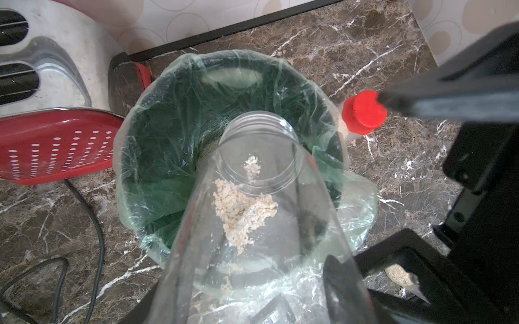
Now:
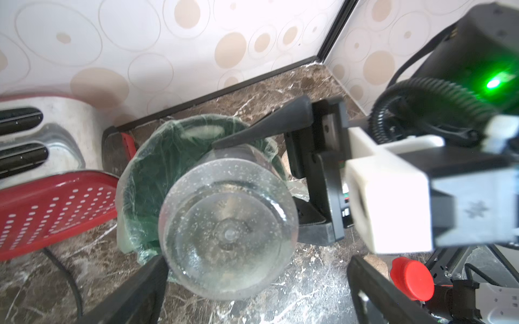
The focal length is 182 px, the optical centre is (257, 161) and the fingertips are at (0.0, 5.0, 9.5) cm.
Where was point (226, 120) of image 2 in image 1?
[269, 63]
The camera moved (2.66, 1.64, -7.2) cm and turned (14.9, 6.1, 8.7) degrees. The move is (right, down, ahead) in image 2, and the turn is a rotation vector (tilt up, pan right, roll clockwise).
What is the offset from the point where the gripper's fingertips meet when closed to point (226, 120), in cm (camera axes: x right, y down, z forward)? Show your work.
In image 1: (269, 63)
Lens distortion: small
Without the rotation = (269, 63) rotated by (-14.9, -6.1, -8.7) degrees = (239, 118)
Shift in x = 239 - 226 = 13 px
Pixels from centre = 239 - 257 = -18 px
Depth = (focal length * move right - pixels from centre * move ahead) / shift = (182 * 2.66 - (-18) * (-7.2)) / 13 = (484.12 - 129.6) / 13 = 354.52 / 13 = 27.3 cm
Right of the camera ~ -4.6 cm
Down from the camera ~ -5.9 cm
Offset = (right, down, depth) - fingertips = (-4.6, -5.9, 27.3) - (0.0, 5.0, 9.5) = (-4.6, -10.9, 17.8) cm
Would the fingertips close on that exact spot? no
